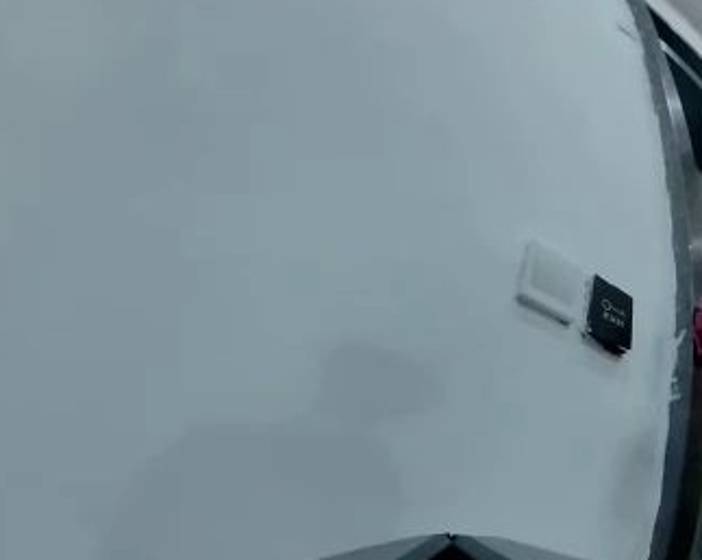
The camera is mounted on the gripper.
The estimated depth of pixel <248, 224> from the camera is 32.1 centimetres.
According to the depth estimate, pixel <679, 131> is 51.0 centimetres from the camera.
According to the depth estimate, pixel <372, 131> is 37.8 centimetres from the camera.
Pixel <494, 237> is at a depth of 34.8 centimetres.
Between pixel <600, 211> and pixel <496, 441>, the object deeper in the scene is pixel <600, 211>.
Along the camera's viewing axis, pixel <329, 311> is 29.7 centimetres out.
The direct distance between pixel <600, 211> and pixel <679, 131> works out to 47.0 centimetres.
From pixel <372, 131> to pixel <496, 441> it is 36.1 centimetres.
